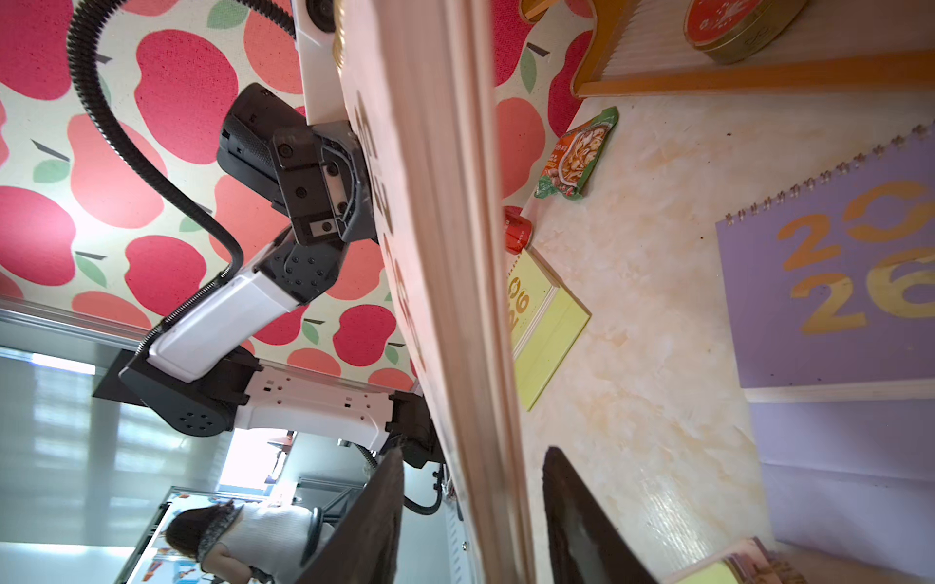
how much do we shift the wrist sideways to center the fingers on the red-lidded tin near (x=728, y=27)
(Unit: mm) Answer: right: 236
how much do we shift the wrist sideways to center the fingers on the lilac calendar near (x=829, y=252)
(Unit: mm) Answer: right: 238
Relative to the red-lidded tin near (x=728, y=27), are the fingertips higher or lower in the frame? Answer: lower
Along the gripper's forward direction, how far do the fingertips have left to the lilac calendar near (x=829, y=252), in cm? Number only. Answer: 14.3
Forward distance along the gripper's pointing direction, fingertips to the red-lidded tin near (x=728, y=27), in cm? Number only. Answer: 30.7
